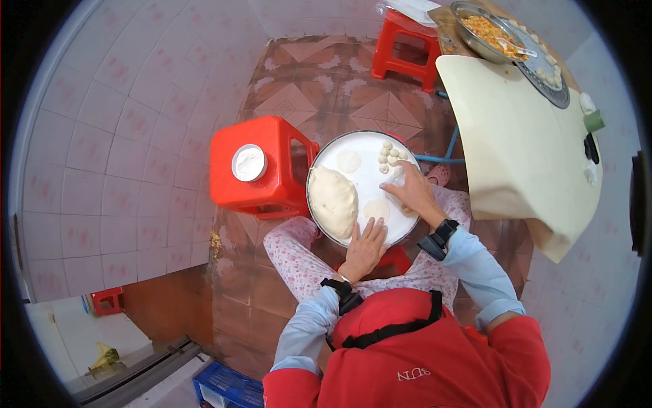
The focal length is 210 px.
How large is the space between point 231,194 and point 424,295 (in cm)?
63.2

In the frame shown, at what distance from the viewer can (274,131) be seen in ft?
2.10

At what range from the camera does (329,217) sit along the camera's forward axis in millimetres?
543

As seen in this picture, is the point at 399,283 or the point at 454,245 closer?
the point at 454,245

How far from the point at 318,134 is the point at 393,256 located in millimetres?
742

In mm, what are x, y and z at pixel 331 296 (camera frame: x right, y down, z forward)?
(5, 196, 419)

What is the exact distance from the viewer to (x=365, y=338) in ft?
1.15

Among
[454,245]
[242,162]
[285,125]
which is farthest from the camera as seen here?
[285,125]

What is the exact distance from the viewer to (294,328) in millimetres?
344

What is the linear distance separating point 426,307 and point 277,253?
0.42 metres

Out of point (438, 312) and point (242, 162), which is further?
point (242, 162)

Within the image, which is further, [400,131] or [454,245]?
[400,131]

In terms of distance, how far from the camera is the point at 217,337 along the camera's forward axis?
3.779 feet

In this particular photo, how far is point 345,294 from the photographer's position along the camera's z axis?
435 mm

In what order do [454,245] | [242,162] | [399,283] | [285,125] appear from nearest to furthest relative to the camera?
[454,245] < [399,283] < [242,162] < [285,125]

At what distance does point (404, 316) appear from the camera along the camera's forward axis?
0.35m

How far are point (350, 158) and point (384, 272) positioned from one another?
2.626 ft

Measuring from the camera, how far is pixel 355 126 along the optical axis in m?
1.10

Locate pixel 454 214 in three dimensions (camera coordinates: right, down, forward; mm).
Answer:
(370, 31, 534)

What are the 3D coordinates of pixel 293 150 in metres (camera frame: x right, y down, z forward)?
(-0.197, -0.306, 1.142)

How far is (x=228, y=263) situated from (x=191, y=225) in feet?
1.13

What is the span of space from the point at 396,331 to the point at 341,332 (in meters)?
0.14

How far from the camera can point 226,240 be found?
3.824 ft
